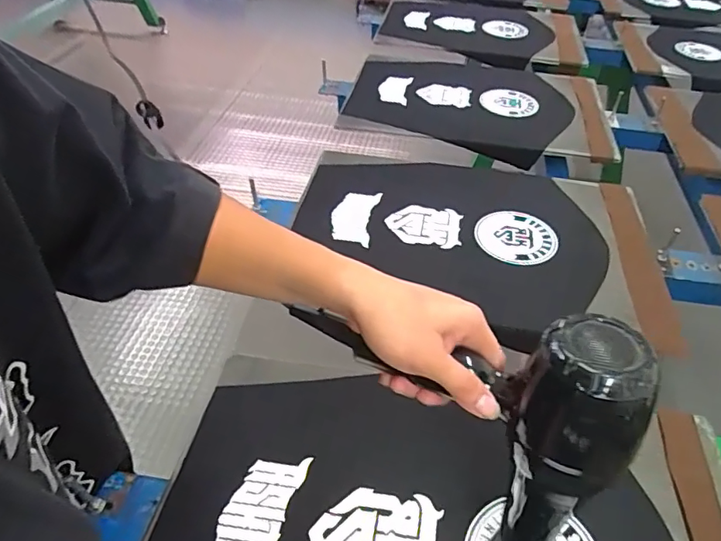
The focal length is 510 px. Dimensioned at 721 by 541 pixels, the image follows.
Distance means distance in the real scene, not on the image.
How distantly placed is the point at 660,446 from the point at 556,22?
1505mm

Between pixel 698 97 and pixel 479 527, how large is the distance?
1263mm

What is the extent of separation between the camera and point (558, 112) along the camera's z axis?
1141mm

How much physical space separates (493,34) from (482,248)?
101.7 cm

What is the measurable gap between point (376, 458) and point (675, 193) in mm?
1006

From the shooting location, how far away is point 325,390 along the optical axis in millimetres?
616

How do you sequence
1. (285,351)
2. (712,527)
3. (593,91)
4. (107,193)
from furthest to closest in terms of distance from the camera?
(593,91) > (285,351) > (712,527) > (107,193)

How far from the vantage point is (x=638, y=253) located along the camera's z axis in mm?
838

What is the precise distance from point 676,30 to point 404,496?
185.5cm

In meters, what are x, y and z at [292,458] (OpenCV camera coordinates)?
(-0.071, 0.205, 0.554)

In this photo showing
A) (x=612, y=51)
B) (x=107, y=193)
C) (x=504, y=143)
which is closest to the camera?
(x=107, y=193)

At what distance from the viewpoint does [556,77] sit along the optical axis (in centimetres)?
130.5

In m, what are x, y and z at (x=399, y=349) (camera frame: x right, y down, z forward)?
(0.028, 0.053, 0.338)

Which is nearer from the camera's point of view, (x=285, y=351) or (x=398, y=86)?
(x=285, y=351)

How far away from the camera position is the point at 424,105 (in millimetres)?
1202

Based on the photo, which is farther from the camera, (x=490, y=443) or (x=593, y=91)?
(x=593, y=91)

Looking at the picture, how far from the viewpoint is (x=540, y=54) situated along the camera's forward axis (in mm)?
1414

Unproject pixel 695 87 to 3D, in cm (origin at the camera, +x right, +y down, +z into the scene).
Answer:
(94.7, -51.7, 137.0)

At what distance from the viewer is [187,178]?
39.3cm

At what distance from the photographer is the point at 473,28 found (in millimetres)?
1549

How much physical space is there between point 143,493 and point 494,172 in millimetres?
798

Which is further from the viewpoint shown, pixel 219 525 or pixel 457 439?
pixel 457 439

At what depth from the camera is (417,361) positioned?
13.27 inches
